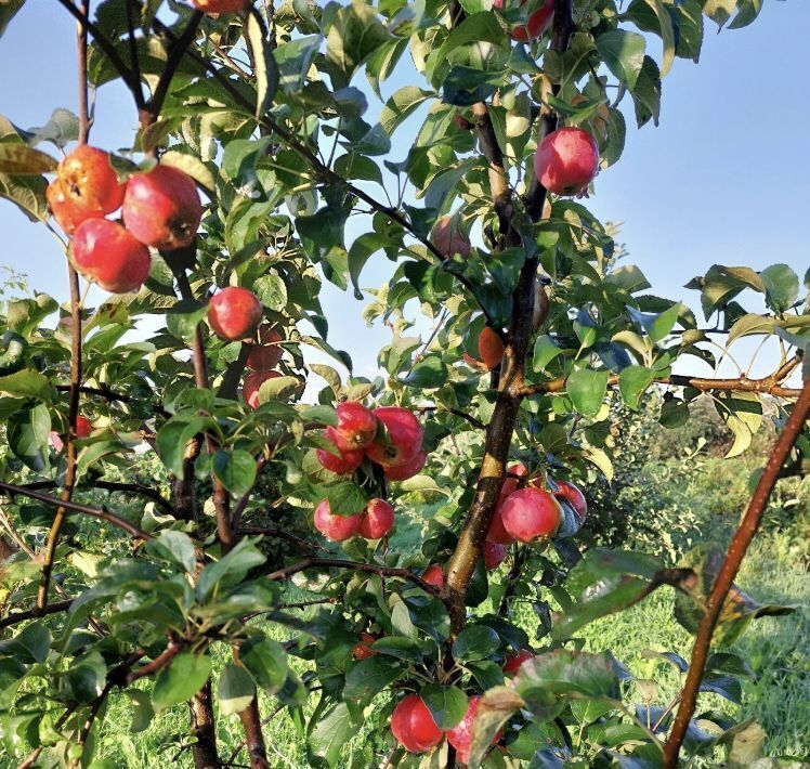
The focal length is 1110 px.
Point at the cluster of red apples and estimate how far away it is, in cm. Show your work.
Position in the image: (140, 207)
Endpoints: (46, 196), (194, 236)
Span in pixels = sqrt((194 - 46)^2 + (236 - 196)^2) = 153 px
Actual span: about 8.5 cm
Depth = focal length * actual span / span in pixels = 1110 * 8.5 / 153 = 61.7 cm
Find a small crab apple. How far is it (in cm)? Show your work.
Position in the image: (83, 187)
Endpoints: (61, 226), (104, 152)
Span in pixels = sqrt((104 - 61)^2 + (226 - 152)^2) = 86 px
Actual span: about 4.8 cm
Depth = focal length * actual span / span in pixels = 1110 * 4.8 / 86 = 62.0 cm
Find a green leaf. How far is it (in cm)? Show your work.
Position in the image: (261, 63)
Endpoints: (253, 9), (266, 112)
Span in pixels = sqrt((266 - 253)^2 + (112 - 9)^2) = 104 px
Actual span: about 5.5 cm
Depth = focal length * actual span / span in pixels = 1110 * 5.5 / 104 = 58.7 cm
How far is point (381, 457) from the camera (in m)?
0.771
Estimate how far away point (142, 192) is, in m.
0.597
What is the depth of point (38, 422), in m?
0.725
